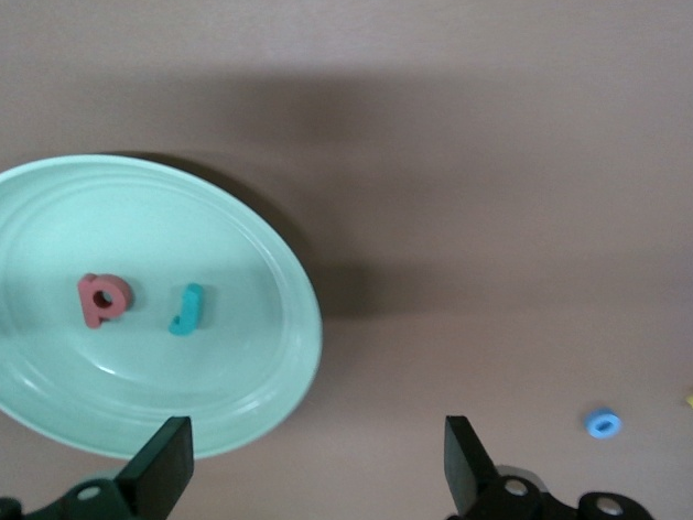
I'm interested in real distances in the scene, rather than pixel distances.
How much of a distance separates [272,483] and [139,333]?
167 millimetres

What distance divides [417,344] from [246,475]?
170 millimetres

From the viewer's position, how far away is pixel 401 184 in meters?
0.23

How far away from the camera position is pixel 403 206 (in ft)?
0.78

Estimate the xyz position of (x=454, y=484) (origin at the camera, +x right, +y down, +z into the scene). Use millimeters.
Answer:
(35, 72, 135)

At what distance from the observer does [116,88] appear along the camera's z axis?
19.9 cm

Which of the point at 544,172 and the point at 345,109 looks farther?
the point at 544,172

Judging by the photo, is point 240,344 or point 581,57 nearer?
point 581,57

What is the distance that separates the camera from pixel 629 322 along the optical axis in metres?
0.29

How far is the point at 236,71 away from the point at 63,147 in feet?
0.31

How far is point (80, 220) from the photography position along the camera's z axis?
0.22 metres

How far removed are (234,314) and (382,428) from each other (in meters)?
0.14

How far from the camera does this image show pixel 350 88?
207 millimetres

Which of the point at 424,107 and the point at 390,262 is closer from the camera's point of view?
the point at 424,107

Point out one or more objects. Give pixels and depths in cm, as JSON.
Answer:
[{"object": "green plate", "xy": [273, 358], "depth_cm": 25.9}]

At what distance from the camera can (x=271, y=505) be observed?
0.34 metres

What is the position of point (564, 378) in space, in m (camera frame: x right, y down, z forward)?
(0.158, 0.086, 0.306)

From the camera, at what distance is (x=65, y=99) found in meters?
0.20
